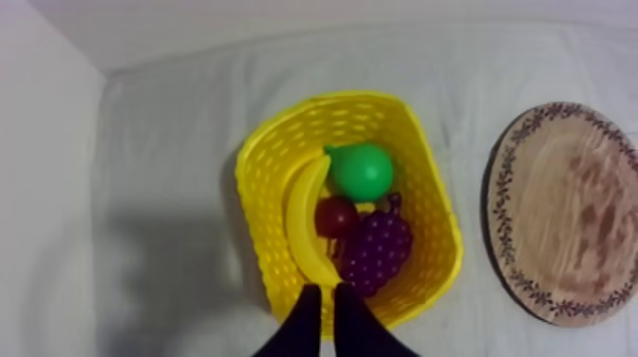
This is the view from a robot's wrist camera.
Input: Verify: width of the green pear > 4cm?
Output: Yes.
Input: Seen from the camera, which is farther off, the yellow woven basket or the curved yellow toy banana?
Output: The curved yellow toy banana.
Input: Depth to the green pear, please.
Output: Roughly 39.8cm.
